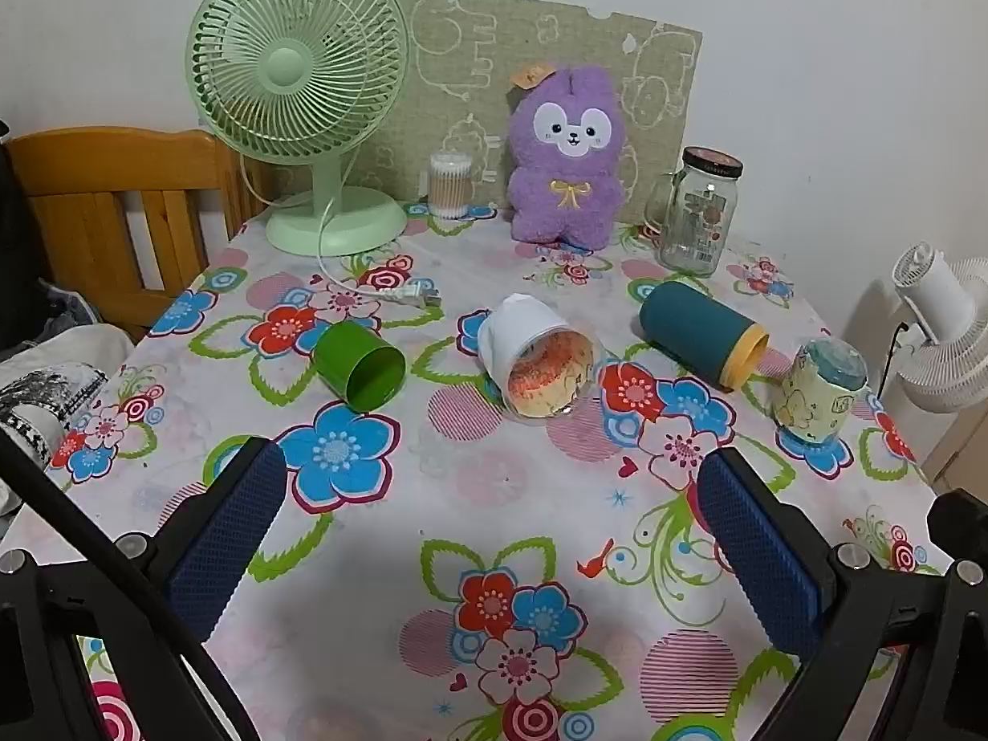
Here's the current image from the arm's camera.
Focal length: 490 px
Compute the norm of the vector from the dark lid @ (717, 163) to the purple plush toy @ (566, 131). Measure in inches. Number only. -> 6.9
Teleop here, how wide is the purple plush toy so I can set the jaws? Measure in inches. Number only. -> 4.8
